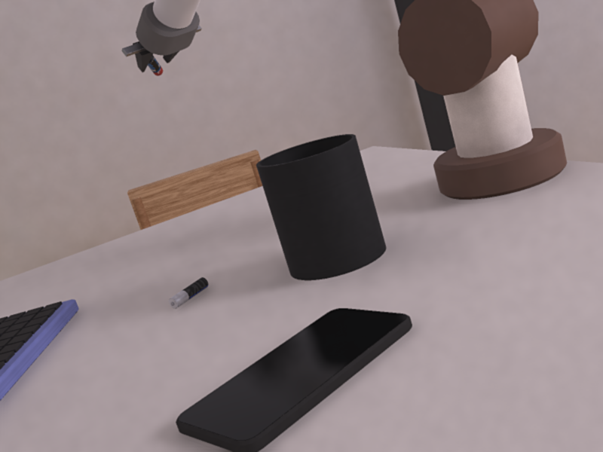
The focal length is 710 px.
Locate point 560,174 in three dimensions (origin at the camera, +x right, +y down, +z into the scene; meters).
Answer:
(0.246, -0.049, 0.675)

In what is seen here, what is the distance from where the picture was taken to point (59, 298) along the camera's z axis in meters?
0.777

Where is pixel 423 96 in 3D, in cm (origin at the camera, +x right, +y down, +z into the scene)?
(49.0, -51.7, 284.5)

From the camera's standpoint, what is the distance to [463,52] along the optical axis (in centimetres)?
63.7

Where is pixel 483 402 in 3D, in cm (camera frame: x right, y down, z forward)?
(8.8, 8.5, 34.3)

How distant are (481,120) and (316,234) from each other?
213 millimetres

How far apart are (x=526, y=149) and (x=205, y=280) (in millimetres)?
320

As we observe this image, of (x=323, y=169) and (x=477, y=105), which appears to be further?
(x=477, y=105)

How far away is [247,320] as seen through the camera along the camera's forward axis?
54.4 cm

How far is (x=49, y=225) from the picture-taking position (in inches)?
111.19

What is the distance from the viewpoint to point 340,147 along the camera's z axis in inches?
22.24

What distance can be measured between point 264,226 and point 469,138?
0.261 metres

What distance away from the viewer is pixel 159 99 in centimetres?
280.2

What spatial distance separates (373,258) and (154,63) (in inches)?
20.81

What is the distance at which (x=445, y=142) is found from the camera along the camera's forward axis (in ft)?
9.254

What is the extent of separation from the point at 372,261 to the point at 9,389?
0.303 meters

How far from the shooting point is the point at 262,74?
2.851 m

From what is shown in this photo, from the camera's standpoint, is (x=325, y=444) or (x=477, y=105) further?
(x=477, y=105)

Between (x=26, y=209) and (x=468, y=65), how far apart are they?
2.486 m

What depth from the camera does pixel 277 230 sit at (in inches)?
23.70

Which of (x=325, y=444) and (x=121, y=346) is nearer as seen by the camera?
(x=325, y=444)

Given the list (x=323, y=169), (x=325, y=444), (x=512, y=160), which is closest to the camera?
(x=325, y=444)

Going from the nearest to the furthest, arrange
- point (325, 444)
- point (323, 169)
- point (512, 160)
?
point (325, 444), point (323, 169), point (512, 160)
